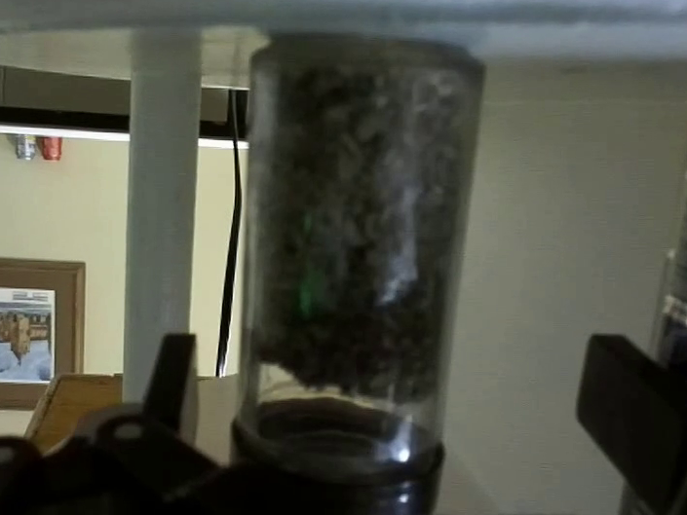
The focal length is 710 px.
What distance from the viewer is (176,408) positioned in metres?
0.122

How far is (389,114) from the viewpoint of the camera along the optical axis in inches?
5.44

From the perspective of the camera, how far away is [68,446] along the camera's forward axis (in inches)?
4.44

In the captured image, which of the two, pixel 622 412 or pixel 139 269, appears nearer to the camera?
pixel 622 412

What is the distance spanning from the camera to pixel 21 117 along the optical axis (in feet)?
5.308

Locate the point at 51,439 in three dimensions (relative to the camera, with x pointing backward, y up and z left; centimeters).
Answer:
(-49.2, -13.2, 21.1)

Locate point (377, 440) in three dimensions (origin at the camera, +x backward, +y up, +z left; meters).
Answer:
(-0.155, -0.039, -0.007)

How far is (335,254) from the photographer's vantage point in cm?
14.5

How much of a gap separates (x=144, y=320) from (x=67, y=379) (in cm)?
35.4

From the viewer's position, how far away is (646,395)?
141mm

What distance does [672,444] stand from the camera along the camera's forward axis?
13.4 centimetres

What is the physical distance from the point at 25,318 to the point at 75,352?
21.0 centimetres

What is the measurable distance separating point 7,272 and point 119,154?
1.851 ft

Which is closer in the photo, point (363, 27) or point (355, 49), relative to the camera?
point (363, 27)

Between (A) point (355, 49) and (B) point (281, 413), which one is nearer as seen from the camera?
(A) point (355, 49)

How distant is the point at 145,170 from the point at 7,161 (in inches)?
87.63

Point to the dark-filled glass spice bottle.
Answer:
[357,235]

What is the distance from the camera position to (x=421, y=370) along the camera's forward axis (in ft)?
0.511
